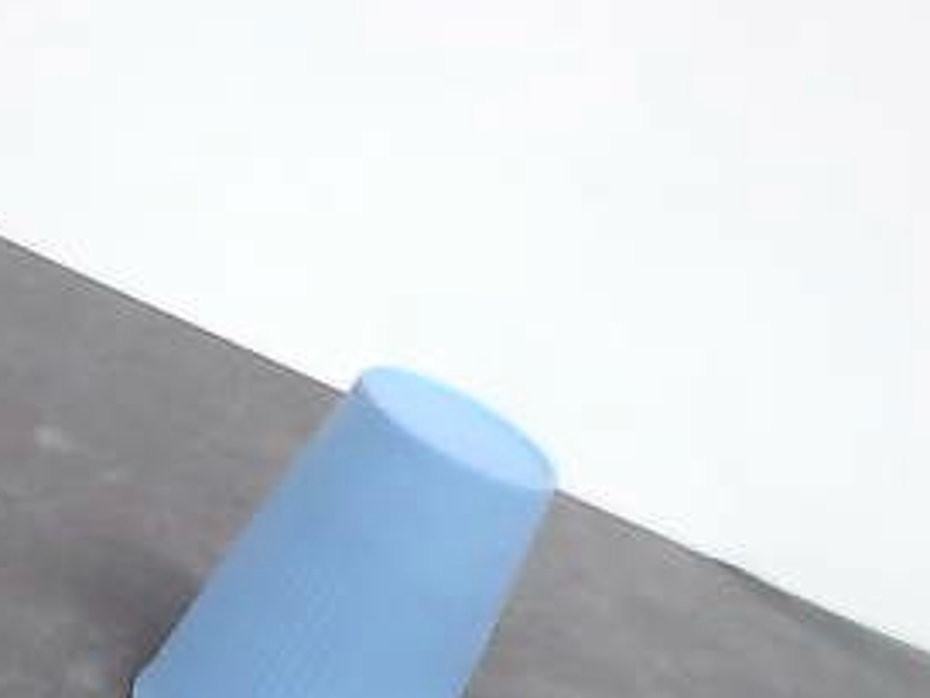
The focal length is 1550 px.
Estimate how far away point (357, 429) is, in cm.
38.0
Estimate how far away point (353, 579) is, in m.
0.380
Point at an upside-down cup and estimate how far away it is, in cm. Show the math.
Location: (336, 614)
Edge pixels: (231, 550), (473, 671)
Size in pixels = √((473 − 231)² + (671 − 550)²) = 271 px
Real size ≈ 7.0 cm
Distance = focal length × real size ÷ size in pixels = 1550 × 7.0 ÷ 271 = 40.0 cm
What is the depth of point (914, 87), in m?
0.700
